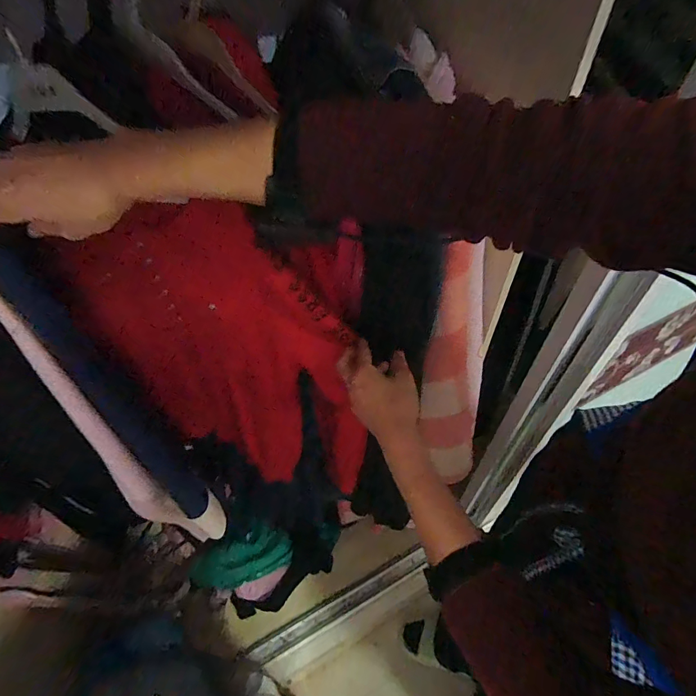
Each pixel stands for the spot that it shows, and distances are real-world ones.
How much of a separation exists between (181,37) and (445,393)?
1.946 ft

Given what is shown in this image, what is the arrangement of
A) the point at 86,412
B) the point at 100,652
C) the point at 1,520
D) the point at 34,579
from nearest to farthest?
1. the point at 86,412
2. the point at 1,520
3. the point at 34,579
4. the point at 100,652

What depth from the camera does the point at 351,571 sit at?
3.634ft

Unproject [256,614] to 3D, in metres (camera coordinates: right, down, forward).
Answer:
(-0.248, 0.718, 1.055)

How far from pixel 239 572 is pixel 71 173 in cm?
105.4

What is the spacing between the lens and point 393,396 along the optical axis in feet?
1.371

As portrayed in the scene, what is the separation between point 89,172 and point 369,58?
0.306 meters

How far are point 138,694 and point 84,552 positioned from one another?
330mm

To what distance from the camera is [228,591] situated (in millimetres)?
1057

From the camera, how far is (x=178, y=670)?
89.6cm

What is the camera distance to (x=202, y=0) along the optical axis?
15.89 inches

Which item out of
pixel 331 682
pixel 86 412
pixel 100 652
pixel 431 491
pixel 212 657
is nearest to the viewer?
pixel 431 491

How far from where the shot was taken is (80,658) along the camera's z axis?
805 millimetres

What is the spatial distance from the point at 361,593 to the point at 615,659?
867mm

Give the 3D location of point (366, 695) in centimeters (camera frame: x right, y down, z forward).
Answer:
(5.4, 99.6, 112.4)

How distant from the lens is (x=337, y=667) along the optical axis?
1116 mm

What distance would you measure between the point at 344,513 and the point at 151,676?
0.555 m

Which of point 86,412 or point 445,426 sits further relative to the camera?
point 445,426

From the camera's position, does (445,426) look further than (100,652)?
No

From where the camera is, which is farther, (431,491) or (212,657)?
(212,657)

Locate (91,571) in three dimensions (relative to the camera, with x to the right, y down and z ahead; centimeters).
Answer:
(-61.1, 53.2, 93.2)

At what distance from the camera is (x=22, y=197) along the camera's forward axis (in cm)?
28.7

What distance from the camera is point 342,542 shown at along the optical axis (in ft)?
3.681
